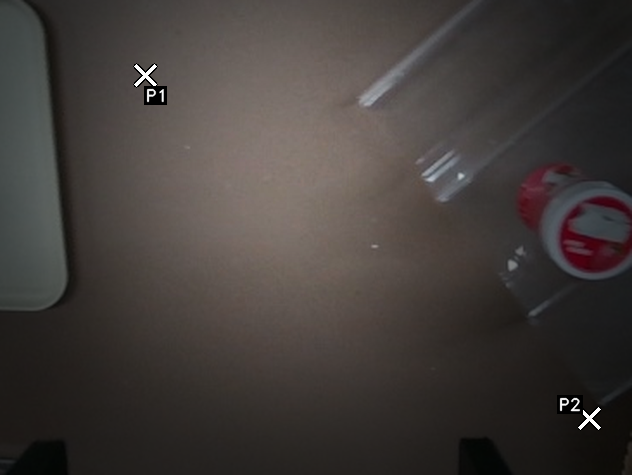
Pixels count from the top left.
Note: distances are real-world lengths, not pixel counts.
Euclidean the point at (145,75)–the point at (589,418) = 0.483 meters.
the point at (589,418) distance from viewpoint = 0.597 meters.
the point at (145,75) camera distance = 0.527 meters.
